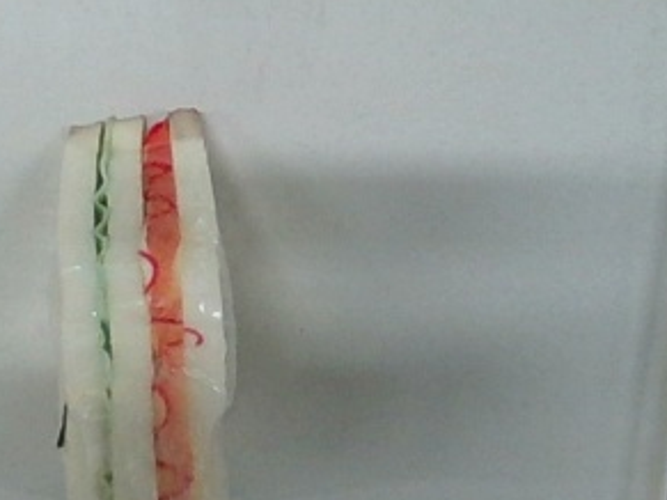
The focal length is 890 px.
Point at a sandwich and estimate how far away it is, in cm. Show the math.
Location: (150, 354)
Endpoints: (59, 353), (233, 350)
Apparent span = sqrt((233 - 59)**2 + (353 - 350)**2) = 174 px
Actual span ~ 5.2 cm
Distance = focal length * actual span / apparent span = 890 * 5.2 / 174 = 26.6 cm
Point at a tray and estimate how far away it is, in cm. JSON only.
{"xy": [473, 274], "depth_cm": 33.5}
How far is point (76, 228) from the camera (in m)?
0.287
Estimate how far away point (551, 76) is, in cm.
31.7
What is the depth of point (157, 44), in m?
0.304
